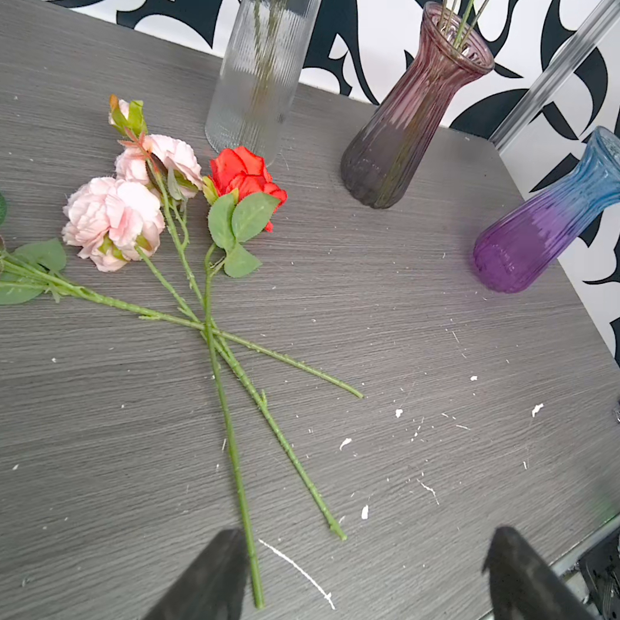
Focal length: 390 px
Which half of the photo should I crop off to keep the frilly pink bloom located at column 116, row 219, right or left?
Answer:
Right
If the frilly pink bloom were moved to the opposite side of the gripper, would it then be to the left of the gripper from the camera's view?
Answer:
No
